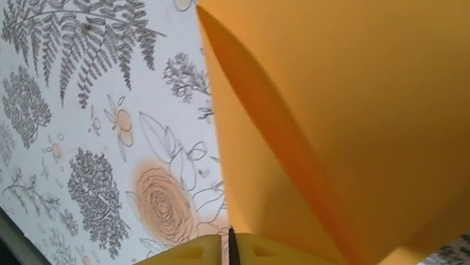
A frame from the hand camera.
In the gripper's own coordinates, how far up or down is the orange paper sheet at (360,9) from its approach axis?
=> 56 millimetres up
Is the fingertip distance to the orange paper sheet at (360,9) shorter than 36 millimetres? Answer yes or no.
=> no
